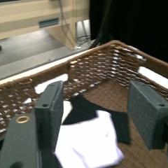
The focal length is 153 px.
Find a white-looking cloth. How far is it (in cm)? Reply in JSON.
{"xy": [89, 140], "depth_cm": 26.5}
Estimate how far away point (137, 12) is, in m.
1.331
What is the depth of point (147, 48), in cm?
135.5
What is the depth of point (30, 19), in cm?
137.5
